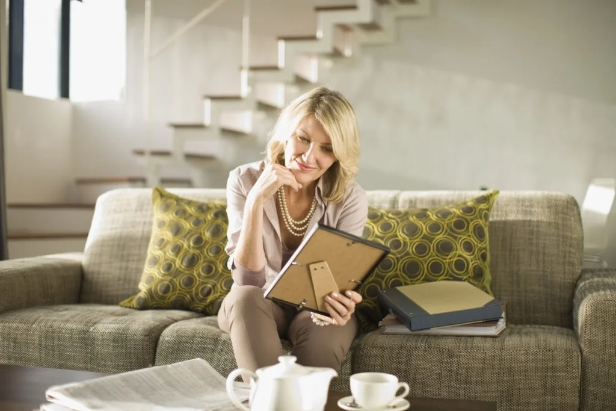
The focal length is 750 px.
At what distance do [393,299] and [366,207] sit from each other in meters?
0.28

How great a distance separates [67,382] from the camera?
58.8 inches

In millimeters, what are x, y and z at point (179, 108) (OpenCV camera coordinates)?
(-1027, -775, 5977)

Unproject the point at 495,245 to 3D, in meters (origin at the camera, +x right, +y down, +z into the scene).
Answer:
(0.62, 0.13, 2.48)

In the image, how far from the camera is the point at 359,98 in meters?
5.46

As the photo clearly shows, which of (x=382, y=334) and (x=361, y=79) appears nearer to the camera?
(x=382, y=334)

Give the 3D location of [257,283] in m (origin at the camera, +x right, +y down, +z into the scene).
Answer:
(-0.13, 0.21, 1.99)

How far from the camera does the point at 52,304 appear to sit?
8.40ft

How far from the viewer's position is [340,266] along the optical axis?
5.70 feet

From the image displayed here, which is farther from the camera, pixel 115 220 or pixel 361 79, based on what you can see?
pixel 361 79

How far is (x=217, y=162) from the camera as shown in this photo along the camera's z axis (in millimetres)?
5699

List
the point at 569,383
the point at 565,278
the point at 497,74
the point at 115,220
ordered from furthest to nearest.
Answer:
the point at 497,74
the point at 115,220
the point at 565,278
the point at 569,383

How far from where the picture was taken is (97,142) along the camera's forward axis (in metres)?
6.13

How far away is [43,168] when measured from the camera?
5781 mm

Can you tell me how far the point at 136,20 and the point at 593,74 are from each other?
139 inches

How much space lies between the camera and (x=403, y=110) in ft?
17.6

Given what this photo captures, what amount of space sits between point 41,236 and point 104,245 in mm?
2324

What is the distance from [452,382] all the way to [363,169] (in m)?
3.56

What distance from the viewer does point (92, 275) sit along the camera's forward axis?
272 cm

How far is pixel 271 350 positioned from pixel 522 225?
1130 millimetres

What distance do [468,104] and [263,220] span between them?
3.44m

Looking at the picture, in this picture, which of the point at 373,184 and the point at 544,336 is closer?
the point at 544,336

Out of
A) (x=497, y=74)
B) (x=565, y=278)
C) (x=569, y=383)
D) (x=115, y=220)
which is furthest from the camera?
(x=497, y=74)
